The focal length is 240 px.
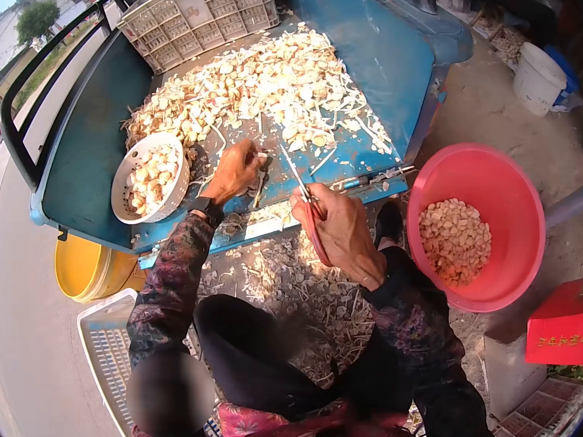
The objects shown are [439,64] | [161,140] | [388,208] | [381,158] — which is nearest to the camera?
[439,64]

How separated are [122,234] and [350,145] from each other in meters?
0.52

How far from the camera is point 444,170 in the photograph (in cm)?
61.7

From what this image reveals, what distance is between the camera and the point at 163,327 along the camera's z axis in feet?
0.74

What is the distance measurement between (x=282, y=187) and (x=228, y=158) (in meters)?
0.11

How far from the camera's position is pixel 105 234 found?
38.7 centimetres

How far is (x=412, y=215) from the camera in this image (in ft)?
1.40

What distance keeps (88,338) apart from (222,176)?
0.71 meters

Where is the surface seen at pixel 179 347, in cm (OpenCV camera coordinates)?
(-13.3, 15.8, 23.7)

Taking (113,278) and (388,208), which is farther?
(388,208)

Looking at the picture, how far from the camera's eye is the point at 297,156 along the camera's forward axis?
1.502 ft

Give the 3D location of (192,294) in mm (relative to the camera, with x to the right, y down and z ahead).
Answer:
(-136, 107, 301)

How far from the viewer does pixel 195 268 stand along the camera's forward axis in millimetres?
309

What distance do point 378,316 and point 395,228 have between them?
0.49m

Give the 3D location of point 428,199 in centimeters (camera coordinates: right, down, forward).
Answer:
(43.2, -5.7, 66.4)

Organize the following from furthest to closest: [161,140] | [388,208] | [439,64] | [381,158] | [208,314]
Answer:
[388,208]
[161,140]
[381,158]
[208,314]
[439,64]

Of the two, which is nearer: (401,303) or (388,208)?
(401,303)

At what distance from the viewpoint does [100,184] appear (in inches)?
15.33

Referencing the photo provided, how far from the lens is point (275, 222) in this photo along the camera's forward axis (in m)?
0.43

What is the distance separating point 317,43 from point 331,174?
339 mm

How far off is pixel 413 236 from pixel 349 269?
228mm

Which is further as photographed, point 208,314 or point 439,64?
point 208,314

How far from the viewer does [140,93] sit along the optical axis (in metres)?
0.61
